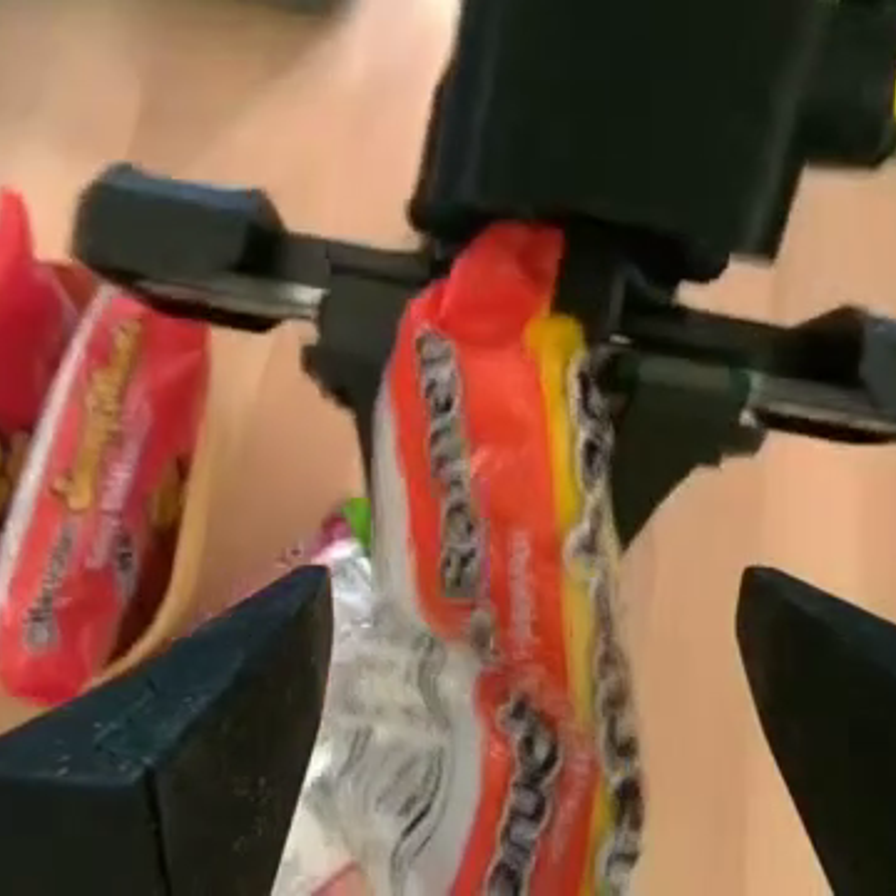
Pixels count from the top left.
How far is the orange-yellow Maruchan packet near (501, 598) displaced sideways from the gripper fingers?
left by 0.5 centimetres
